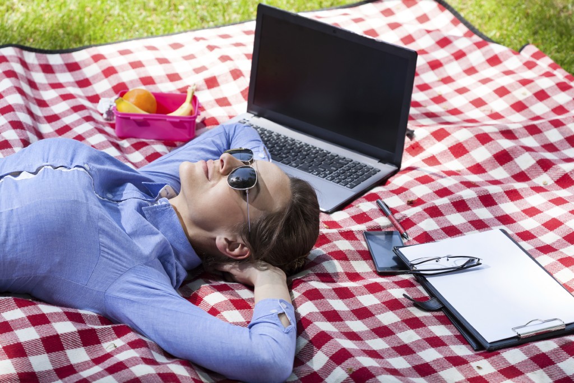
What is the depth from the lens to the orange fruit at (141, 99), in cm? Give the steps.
Edge pixels: (125, 93), (156, 112)
Real span parallel to the image plane ≈ 20.3 cm
Span in pixels = √((156 − 125)² + (112 − 93)²) = 36 px
Focal length ≈ 620 px
Distance from the camera = focal length × real span / span in pixels = 620 × 20.3 / 36 = 349.6 cm
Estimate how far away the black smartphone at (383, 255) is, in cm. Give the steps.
Edge pixels: (363, 231), (408, 270)
Real span parallel to the image plane ≈ 25.6 cm
Span in pixels = √((408 − 363)² + (270 − 231)²) = 60 px
Distance from the camera = focal length × real span / span in pixels = 620 × 25.6 / 60 = 264.5 cm
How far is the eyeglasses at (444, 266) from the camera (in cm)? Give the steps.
Edge pixels: (408, 271), (481, 263)
Real span parallel to the image plane ≈ 29.8 cm
Span in pixels = √((481 − 408)² + (271 − 263)²) = 73 px
Distance from the camera = focal length × real span / span in pixels = 620 × 29.8 / 73 = 253.1 cm
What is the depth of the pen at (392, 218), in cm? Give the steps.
Edge pixels: (377, 199), (408, 239)
Real span parallel to the image plane ≈ 23.5 cm
Span in pixels = √((408 − 377)² + (239 − 199)²) = 51 px
Distance from the camera = focal length × real span / span in pixels = 620 × 23.5 / 51 = 285.7 cm
